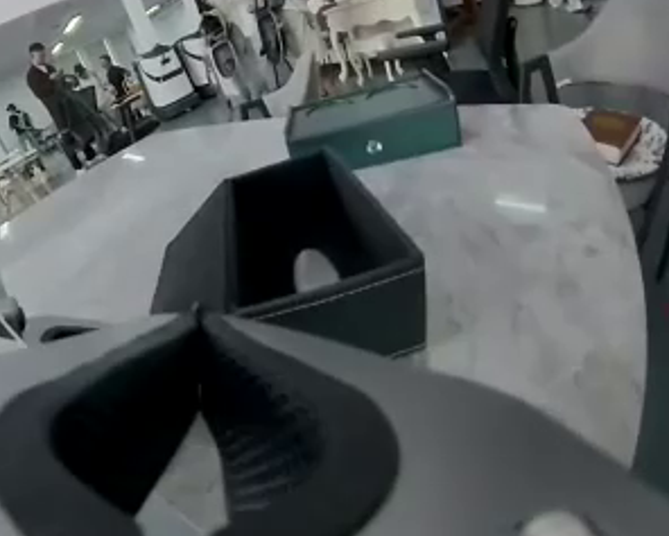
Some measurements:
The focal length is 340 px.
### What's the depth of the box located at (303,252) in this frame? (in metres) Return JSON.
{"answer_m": 0.427}

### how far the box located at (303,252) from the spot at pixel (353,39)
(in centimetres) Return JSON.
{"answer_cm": 346.2}

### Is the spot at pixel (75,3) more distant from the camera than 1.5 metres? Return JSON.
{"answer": true}

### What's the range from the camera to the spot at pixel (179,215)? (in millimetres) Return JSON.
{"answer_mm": 530}

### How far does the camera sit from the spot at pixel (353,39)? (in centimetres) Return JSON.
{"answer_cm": 306.1}

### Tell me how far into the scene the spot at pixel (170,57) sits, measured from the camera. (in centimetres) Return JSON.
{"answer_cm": 383.6}

